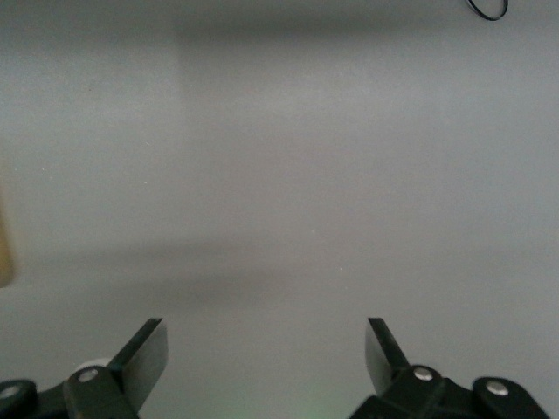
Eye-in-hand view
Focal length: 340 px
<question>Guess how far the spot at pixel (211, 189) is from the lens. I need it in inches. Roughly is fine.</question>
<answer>22 in</answer>
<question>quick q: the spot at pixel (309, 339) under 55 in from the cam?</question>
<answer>yes</answer>
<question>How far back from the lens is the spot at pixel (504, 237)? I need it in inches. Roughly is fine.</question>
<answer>24 in</answer>
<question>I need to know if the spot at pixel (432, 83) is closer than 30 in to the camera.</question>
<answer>yes</answer>
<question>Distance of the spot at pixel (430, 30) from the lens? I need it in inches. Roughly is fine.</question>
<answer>21 in</answer>
